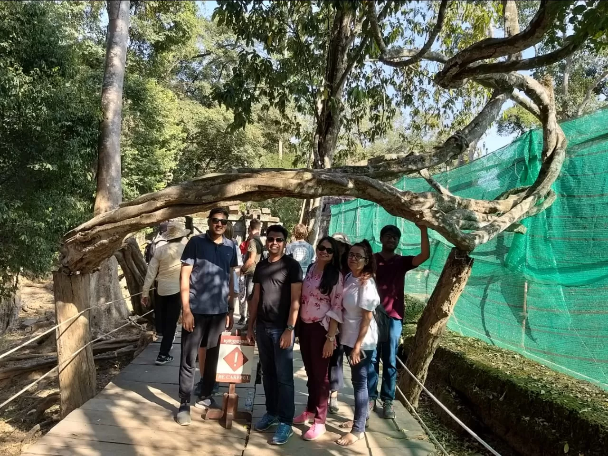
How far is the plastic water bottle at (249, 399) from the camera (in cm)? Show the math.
Edge pixels: (252, 389), (250, 411)
Actual size ≈ 20.0 cm
Size in pixels = √((252 - 250)² + (411 - 389)²) = 22 px
Focal length ≈ 430 px
Depth = focal length × actual size / size in pixels = 430 × 20.0 / 22 = 390.9 cm
